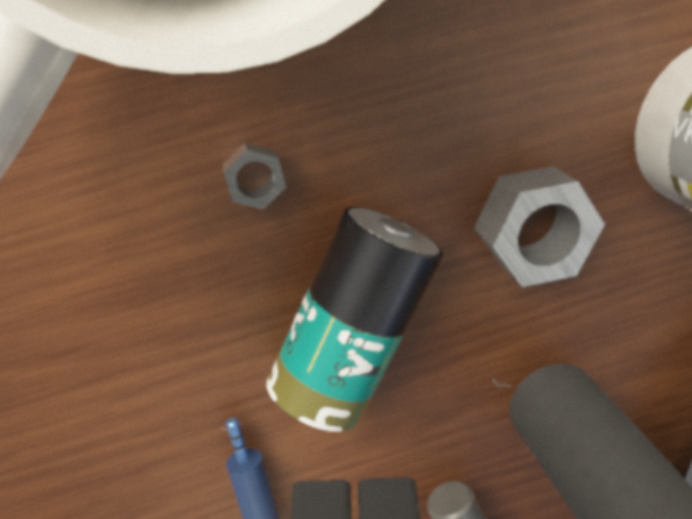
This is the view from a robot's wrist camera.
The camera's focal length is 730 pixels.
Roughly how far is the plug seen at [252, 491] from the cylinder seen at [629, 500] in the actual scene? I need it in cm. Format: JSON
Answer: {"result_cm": 9.7}
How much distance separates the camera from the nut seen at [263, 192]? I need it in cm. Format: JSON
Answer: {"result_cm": 17.4}
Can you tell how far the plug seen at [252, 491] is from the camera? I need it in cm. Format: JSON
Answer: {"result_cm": 20.1}
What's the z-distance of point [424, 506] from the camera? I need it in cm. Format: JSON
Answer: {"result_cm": 22.9}
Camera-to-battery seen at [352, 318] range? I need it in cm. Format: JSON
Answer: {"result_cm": 16.8}
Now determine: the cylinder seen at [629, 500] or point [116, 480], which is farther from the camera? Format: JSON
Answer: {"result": "point [116, 480]"}
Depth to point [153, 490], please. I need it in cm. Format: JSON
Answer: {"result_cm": 20.6}
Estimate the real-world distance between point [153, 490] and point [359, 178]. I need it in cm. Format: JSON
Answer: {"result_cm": 10.7}
